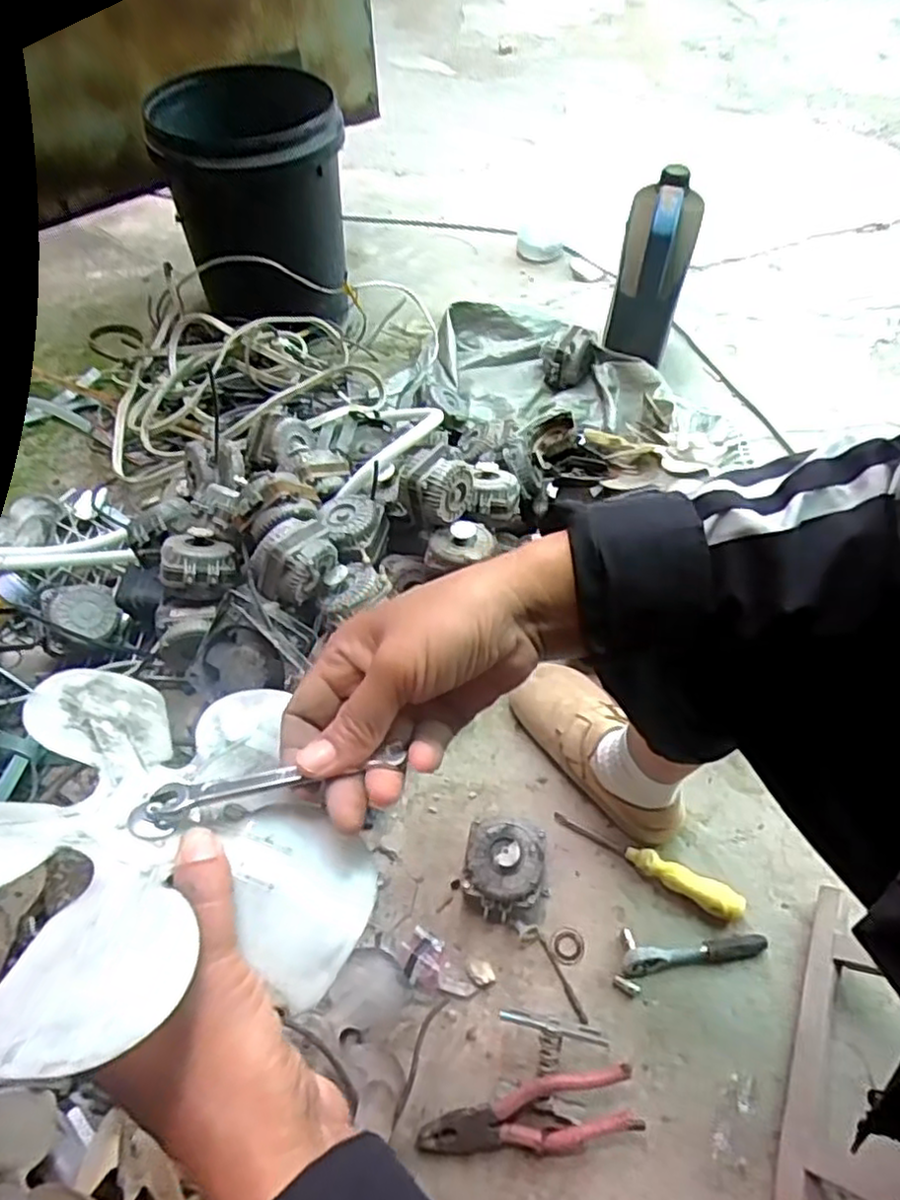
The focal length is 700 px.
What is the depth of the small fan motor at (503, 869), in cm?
73.2
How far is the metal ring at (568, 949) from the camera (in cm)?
72.5
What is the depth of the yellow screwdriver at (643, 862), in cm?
76.1
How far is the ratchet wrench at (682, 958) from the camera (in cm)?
71.1
